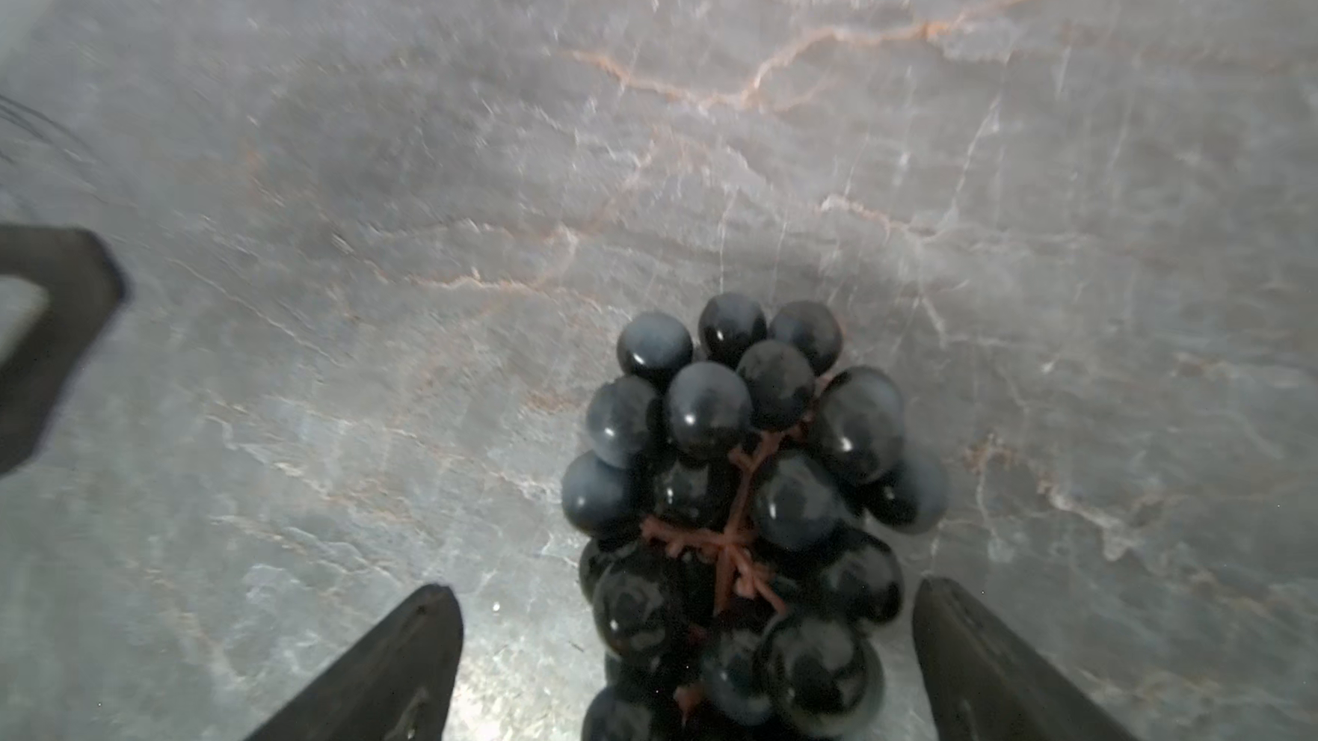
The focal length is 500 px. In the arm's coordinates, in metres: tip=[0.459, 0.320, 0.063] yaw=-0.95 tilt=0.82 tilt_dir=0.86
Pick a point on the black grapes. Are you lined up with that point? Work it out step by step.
Black grapes: at (729, 455)
Spot straight below the gripper: (685, 599)
Offset right in the picture ~ 0.009 m
Offset up in the picture ~ 0.025 m
Picture right, in the arm's axes = (cos(yaw), sin(yaw)) = (cos(-0.95), sin(-0.95)) = (0.582, -0.813)
Picture up, in the arm's axes = (-sin(yaw), cos(yaw)) = (0.813, 0.582)
Move = offset right * picture right + offset up * picture up = 0.009 * (0.582, -0.813) + 0.025 * (0.813, 0.582) = (0.026, 0.007) m
Goal = tip + move = (0.459, 0.320) + (0.026, 0.007) = (0.485, 0.327) m
Length of the move = sqrt(0.026**2 + 0.007**2) = 0.027 m
Lined up (within 0.02 m)? 0.027 >= 0.02, so no
